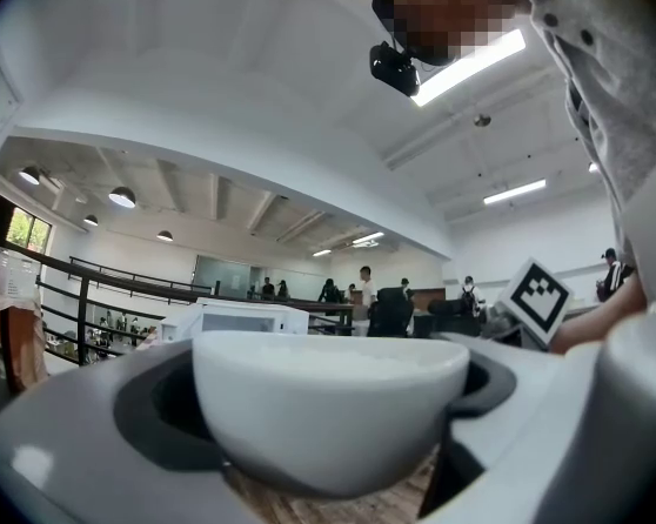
[INFO] the surface at (x=239, y=247) z distance from camera: 5.28 m
[INFO] the surface at (x=206, y=189) camera depth: 3.79 m
[INFO] the surface at (x=380, y=132) depth (from camera): 2.38 m
[INFO] depth at the surface at (x=328, y=241): 5.34 m
[INFO] the surface at (x=472, y=260) z distance from camera: 3.71 m
